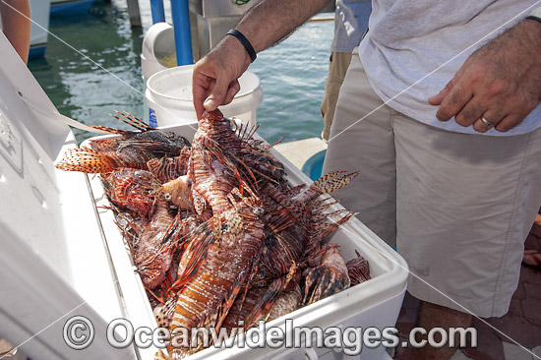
Is the khaki shorts located at (333, 88) or is the white bucket located at (181, 99) the farther one from the camera? Use a full sentence. Answer: For the khaki shorts located at (333, 88) versus the white bucket located at (181, 99), the deeper object is the khaki shorts.
how far away is the black wristband located at (244, 42) from the camera in this shot
Measure in cm. Use a full sentence. Answer: Along the camera's viewing axis, the black wristband located at (244, 42) is 84.3 centimetres out.
distance from the khaki shorts located at (333, 88) to the black wristband located at (244, 42), in cm? Use a full sentence. Answer: The real-world distance between the khaki shorts located at (333, 88) and the black wristband located at (244, 42) is approximately 69.4 centimetres.
What is the distance between the camera and point (487, 209), in cm? Use a full sentence. Answer: Seen from the camera, point (487, 209) lies at a depth of 73.1 centimetres.
what is distance of point (522, 180) to the camera
Measure in cm. Use a full sentence. Answer: The camera is separated from point (522, 180) by 71.0 centimetres.
please estimate depth for point (407, 17)
Measure in cm. Use a full sentence. Answer: Relative to the camera, point (407, 17) sits at a depth of 72.1 centimetres.
please estimate depth for point (353, 249)
Measure in cm. Use a full sentence. Answer: Relative to the camera, point (353, 249) sits at a depth of 66.3 centimetres.
How far do you reckon point (353, 249) is from the white bucket located at (181, 99), in cm? Use a full sentence. Answer: The straight-line distance between point (353, 249) and the white bucket located at (181, 99) is 57.8 centimetres.
